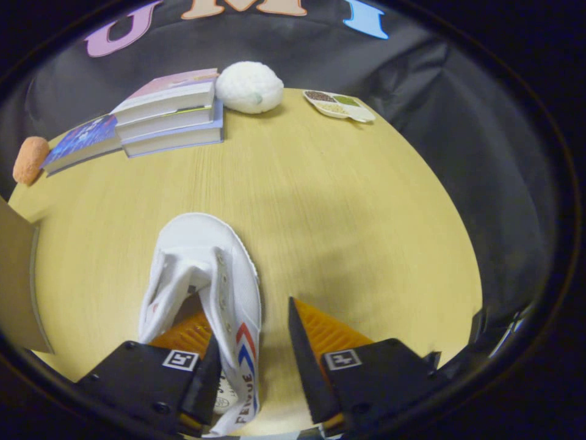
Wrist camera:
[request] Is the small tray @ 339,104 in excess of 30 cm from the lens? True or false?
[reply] true
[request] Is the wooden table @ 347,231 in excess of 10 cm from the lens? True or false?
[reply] true
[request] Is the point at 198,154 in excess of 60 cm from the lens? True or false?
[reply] false
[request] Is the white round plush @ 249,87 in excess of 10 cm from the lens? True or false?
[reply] true
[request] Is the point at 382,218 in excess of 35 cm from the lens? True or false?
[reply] false
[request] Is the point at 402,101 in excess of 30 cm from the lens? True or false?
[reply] true
